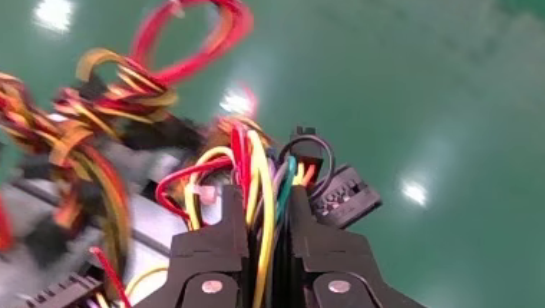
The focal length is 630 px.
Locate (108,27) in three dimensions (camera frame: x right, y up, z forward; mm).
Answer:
(-595, 454, 2254)

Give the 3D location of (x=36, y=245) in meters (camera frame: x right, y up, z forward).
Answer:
(-0.130, -0.051, 0.333)

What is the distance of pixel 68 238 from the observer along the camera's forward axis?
1.109 feet

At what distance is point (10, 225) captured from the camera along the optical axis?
1.087ft

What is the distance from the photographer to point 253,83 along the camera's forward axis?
2506 millimetres

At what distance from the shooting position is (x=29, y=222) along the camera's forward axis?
13.22 inches

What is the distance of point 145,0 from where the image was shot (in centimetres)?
247.0

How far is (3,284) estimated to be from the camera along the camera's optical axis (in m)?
0.32

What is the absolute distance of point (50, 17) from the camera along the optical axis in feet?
7.07

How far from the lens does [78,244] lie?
0.34 m

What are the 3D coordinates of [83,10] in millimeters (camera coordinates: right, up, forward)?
(-685, 518, 2257)

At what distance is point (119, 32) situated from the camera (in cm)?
226.4
